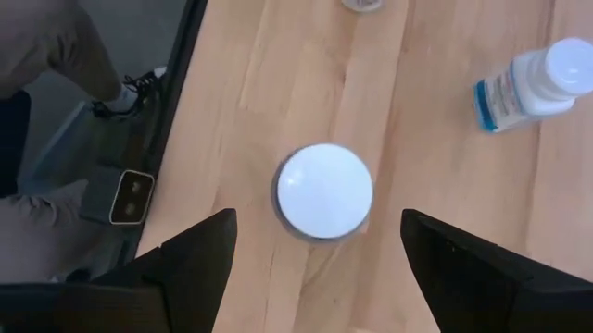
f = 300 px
Camera-frame coordinates of the white-capped bottle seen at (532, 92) (x right, y down, z forward), in inches?
(6.7, -2.1, 8.3)
